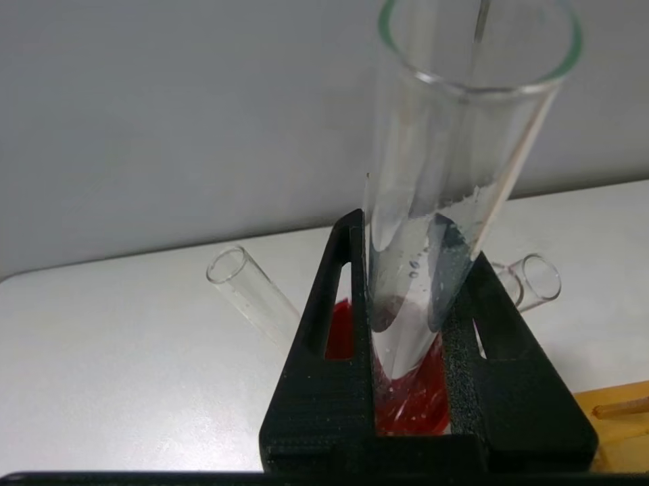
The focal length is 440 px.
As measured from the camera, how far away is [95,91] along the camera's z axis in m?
0.232

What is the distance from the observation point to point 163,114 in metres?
0.250

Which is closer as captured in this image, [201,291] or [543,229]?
[543,229]

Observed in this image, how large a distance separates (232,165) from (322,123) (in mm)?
68

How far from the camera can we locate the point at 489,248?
1.096 ft

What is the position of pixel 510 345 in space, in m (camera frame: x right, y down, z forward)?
(0.037, 0.020, 0.083)

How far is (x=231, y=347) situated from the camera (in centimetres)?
33.7

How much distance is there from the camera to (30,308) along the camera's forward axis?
14.71 inches

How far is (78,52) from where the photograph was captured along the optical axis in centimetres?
21.2

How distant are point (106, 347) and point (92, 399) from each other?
3.8 cm

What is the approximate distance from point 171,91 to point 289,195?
11.7 centimetres

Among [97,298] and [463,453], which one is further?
[97,298]

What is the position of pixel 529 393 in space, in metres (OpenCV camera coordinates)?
(0.035, 0.025, 0.071)

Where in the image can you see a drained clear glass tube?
(445, 182)

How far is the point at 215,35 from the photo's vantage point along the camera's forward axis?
0.212 m

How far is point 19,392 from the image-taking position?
340mm

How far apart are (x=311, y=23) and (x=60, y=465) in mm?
326

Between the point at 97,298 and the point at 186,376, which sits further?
the point at 97,298
